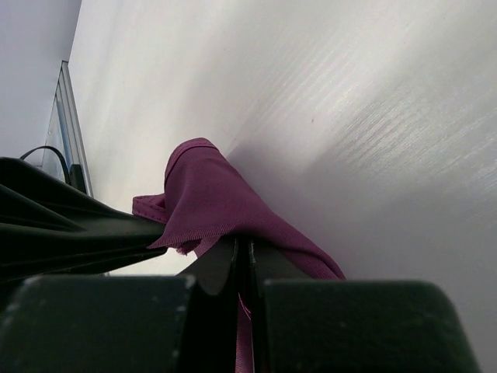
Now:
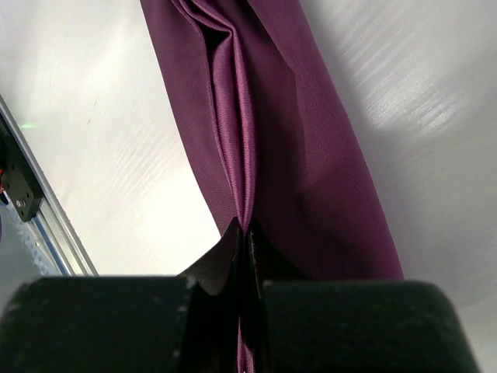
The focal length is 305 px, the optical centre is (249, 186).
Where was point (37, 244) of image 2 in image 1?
hidden
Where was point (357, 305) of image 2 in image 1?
on the gripper
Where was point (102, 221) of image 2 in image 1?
hidden
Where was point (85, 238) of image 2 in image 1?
hidden
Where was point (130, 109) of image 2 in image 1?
hidden
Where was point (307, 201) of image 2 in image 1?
moved
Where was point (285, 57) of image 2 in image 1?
hidden
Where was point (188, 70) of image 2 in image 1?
hidden
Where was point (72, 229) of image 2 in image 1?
hidden
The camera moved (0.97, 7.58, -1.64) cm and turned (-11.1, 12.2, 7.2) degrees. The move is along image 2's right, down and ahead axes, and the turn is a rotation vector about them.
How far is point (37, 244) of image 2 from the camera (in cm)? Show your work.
In image 1: hidden, so can't triangulate
Depth by eye ~ 38.1 cm
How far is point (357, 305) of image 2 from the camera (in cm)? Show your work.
In image 1: it moves with the camera, so can't triangulate
Depth by eye ~ 3.1 cm
